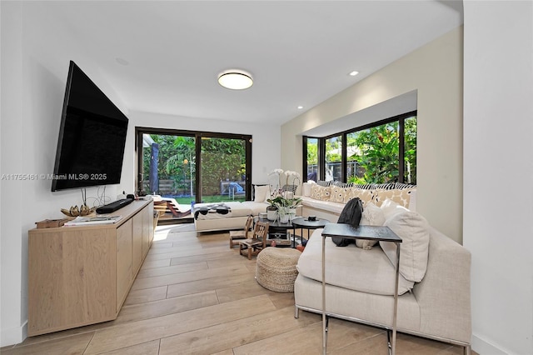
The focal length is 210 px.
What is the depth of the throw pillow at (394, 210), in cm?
199.2
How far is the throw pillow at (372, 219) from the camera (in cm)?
171.6
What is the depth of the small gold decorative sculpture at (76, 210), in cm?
181.3
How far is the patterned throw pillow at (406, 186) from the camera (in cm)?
315.8
